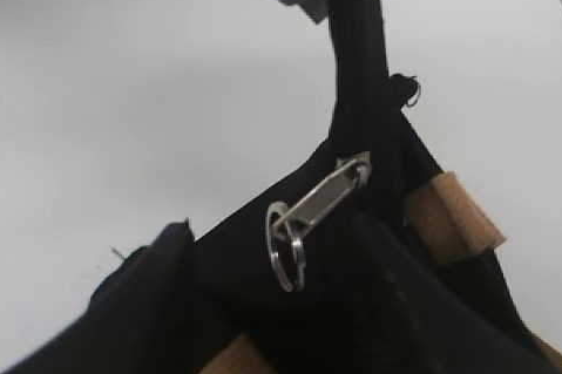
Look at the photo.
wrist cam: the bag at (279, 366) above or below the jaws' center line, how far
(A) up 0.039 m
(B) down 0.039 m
B

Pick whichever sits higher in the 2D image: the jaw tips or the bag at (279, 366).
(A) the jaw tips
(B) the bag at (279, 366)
A

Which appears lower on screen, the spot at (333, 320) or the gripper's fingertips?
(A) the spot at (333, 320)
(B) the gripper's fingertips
A

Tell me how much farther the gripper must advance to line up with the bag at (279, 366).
0.012 m

